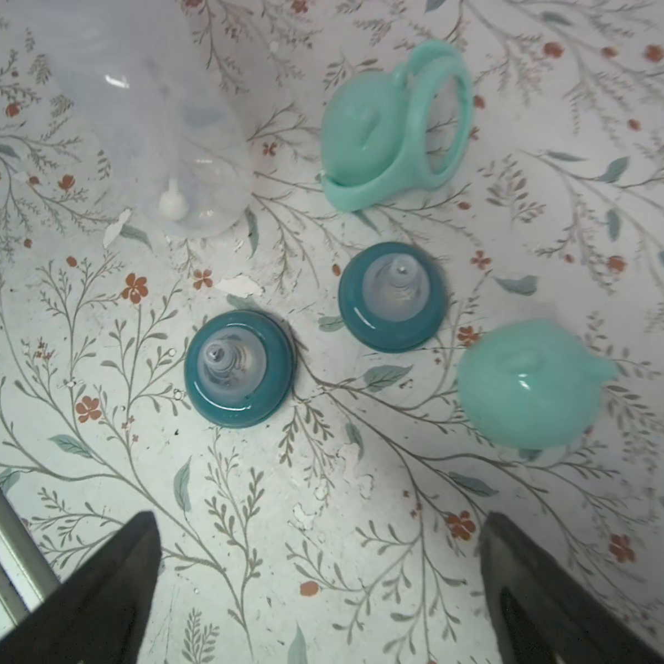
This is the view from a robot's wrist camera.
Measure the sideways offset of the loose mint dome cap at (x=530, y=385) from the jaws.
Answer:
Right by 4.1 in
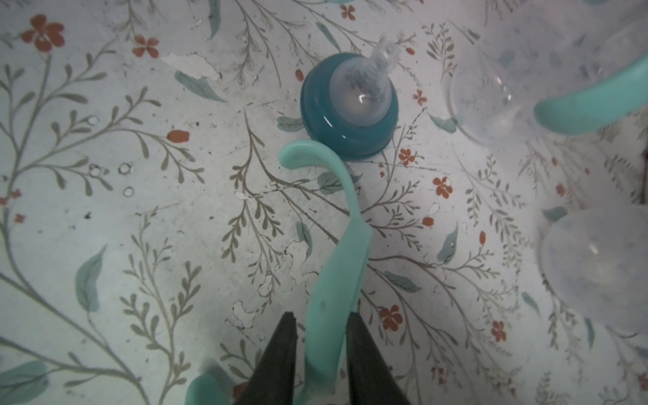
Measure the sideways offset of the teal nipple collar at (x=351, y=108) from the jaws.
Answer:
Right by 0.6 in
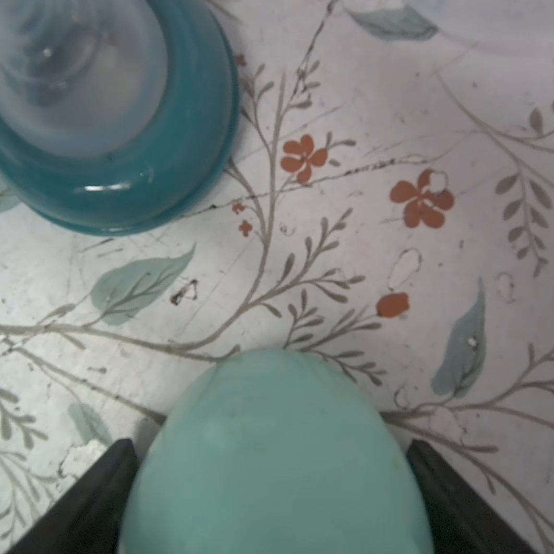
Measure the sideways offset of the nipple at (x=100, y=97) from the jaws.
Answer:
Left by 1.5 in
